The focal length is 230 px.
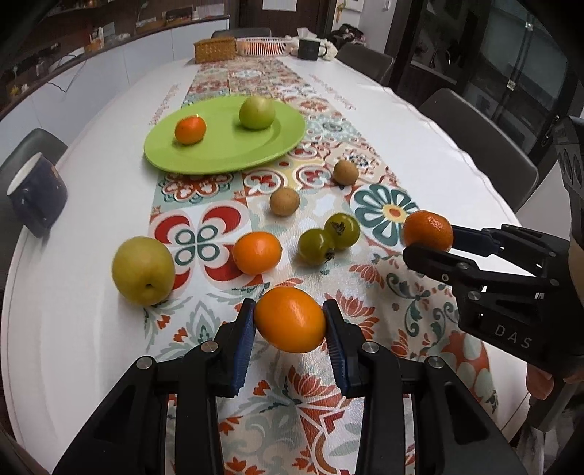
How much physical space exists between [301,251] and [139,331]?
5.58 inches

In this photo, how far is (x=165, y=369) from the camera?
66 millimetres

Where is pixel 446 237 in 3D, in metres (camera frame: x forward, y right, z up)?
(0.129, 0.110, 0.008)

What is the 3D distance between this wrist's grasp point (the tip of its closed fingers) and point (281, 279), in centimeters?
4.2

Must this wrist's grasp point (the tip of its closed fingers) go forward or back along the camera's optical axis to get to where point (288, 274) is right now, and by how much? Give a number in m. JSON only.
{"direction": "forward", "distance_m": 0.043}

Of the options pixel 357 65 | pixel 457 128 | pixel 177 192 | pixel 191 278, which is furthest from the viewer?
pixel 357 65

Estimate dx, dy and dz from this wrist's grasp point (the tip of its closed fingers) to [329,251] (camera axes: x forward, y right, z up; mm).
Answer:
(33, 30, 32)

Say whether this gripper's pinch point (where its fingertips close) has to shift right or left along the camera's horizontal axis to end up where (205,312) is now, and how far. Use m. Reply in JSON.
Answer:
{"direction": "left", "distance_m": 0.061}

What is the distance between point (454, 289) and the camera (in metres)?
0.096

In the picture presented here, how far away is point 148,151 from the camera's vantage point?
219 millimetres

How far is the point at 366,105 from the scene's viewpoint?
401 millimetres

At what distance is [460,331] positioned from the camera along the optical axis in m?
0.155

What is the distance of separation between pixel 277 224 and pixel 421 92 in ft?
7.994

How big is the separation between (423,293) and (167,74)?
3.039 feet

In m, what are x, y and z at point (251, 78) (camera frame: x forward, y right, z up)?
(0.447, -0.097, 0.434)

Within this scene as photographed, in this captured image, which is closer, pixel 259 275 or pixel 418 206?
pixel 259 275

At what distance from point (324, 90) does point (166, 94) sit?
0.381m

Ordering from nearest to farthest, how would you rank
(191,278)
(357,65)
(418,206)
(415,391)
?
(415,391) → (191,278) → (418,206) → (357,65)

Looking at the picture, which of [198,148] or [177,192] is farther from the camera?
[198,148]

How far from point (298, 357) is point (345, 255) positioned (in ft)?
0.304

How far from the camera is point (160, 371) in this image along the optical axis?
6.4 cm

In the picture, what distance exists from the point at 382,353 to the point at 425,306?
0.431 feet

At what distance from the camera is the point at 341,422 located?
116mm

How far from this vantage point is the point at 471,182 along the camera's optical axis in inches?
11.88

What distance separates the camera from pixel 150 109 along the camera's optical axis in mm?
337

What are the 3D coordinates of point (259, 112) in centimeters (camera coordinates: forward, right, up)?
(25.1, -3.9, 17.6)
